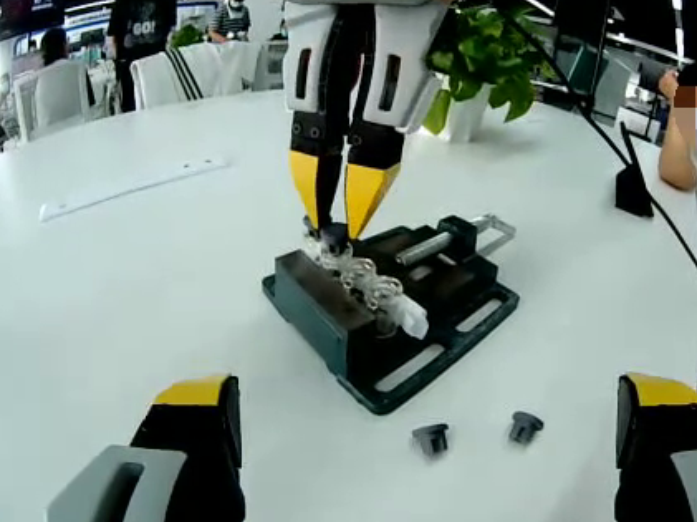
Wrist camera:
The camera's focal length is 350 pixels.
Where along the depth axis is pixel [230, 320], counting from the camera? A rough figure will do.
24 cm.
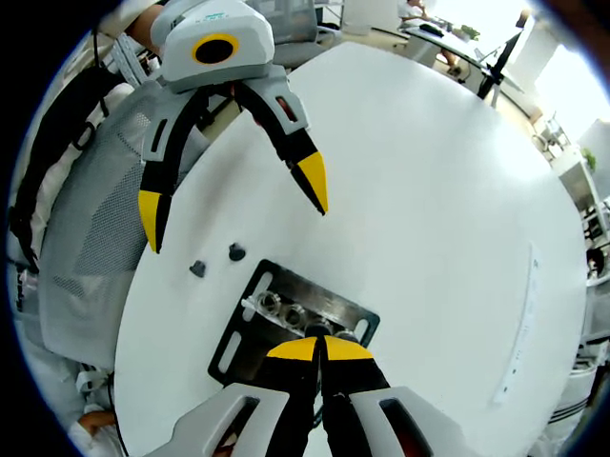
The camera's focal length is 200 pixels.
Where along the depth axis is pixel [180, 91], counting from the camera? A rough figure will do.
8 cm.
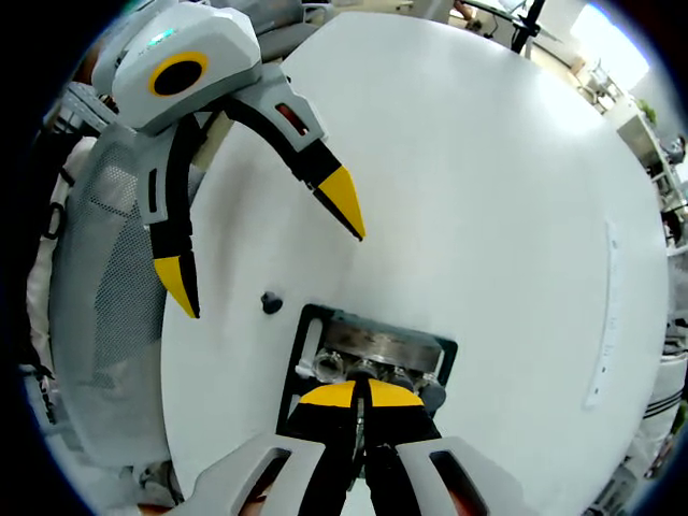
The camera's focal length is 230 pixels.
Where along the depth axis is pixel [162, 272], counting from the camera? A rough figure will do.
11 cm.
